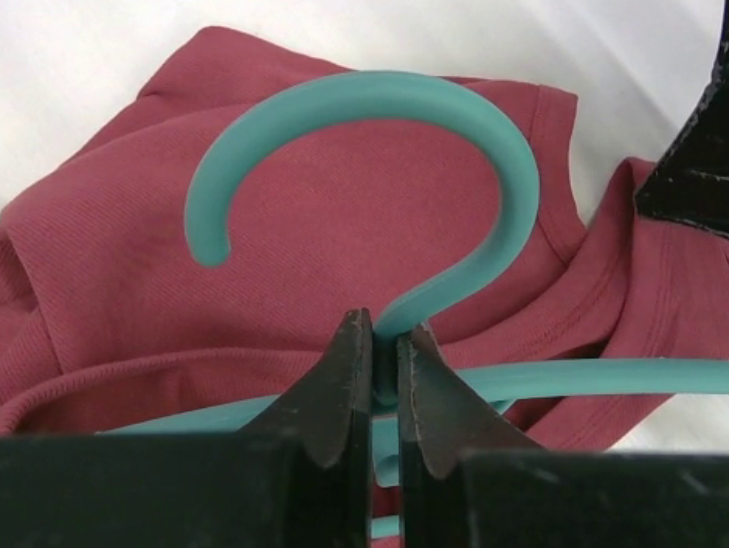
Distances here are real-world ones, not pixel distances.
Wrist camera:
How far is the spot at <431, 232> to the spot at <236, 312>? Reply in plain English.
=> Somewhere around 0.092 meters.
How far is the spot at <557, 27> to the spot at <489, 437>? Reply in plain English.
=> Somewhere around 0.298 meters.
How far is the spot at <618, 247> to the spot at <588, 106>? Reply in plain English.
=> Somewhere around 0.082 meters.
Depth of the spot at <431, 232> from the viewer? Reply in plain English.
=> Maybe 0.267 meters.
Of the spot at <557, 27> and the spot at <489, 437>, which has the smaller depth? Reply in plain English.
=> The closer one is the spot at <489, 437>.
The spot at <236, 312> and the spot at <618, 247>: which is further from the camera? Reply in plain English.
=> the spot at <618, 247>
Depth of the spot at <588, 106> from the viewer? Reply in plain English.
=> Around 0.308 meters.
